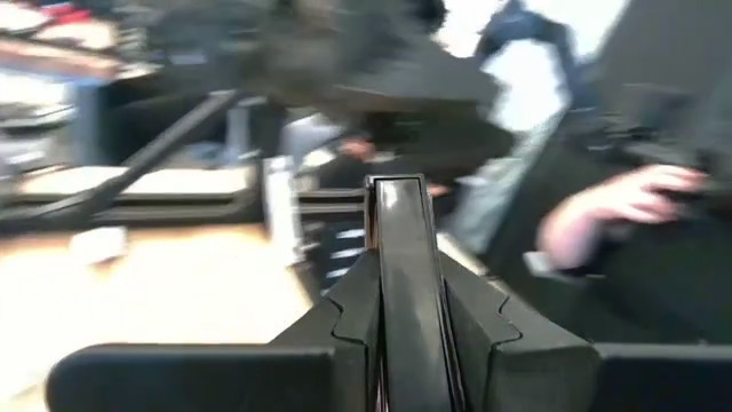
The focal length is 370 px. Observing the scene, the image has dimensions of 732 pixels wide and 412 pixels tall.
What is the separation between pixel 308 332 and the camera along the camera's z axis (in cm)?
6.1

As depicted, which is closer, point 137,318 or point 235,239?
point 137,318

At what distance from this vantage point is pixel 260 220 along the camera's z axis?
568 millimetres

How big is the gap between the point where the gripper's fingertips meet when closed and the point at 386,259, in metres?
0.026

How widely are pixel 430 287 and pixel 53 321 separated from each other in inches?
15.90

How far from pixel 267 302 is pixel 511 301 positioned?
0.395 m

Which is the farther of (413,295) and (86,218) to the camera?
(86,218)

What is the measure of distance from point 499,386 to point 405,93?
138 mm

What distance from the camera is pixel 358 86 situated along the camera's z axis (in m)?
0.169

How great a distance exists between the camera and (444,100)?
0.170 meters

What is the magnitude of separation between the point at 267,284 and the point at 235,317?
2.65 inches

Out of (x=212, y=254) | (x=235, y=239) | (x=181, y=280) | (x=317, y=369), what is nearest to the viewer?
(x=317, y=369)

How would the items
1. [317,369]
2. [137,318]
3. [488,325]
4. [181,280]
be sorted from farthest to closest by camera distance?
[181,280] > [137,318] > [488,325] > [317,369]

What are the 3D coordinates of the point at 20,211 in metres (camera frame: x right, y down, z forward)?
(-0.405, 0.003, 0.426)

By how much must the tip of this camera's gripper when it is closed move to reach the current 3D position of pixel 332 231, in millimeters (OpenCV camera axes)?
(-70, 19, 499)

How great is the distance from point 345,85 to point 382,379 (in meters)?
0.134

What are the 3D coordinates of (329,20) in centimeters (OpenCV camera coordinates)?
(-1.8, -8.9, 17.3)

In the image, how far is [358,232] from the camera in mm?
628

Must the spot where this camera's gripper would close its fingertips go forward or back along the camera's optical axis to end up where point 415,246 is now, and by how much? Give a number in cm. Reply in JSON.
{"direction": "back", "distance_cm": 2.1}

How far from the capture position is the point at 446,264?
93 mm

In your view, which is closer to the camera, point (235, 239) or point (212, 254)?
point (212, 254)

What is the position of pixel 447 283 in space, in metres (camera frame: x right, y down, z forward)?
(0.018, 0.017, 0.082)

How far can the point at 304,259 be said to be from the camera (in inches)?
20.50

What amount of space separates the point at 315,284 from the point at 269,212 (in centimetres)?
13.9

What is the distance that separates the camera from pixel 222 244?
1.666ft

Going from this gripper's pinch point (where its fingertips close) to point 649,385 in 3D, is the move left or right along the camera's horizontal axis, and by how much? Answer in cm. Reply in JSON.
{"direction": "right", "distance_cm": 1.6}

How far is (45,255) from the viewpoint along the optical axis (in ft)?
1.322
